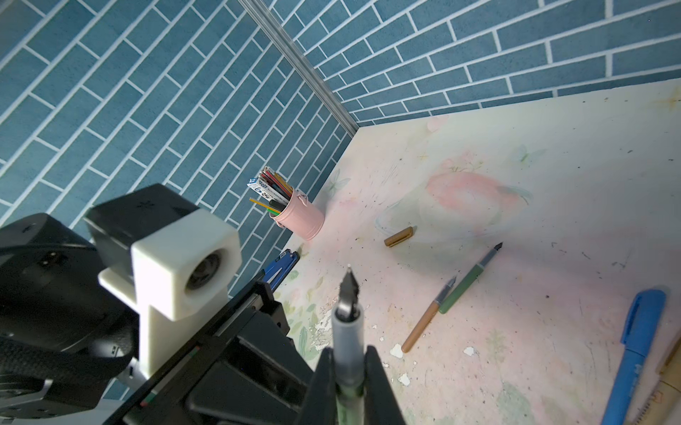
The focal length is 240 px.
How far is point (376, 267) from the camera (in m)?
0.456
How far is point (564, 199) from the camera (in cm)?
31.0
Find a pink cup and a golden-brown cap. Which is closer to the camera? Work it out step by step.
Pink cup: at (301, 220), depth ≈ 61.4 cm
Golden-brown cap: at (398, 236), depth ≈ 44.6 cm
Comparison: 44.6 < 61.4
Answer: golden-brown cap
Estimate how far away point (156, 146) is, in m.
0.563
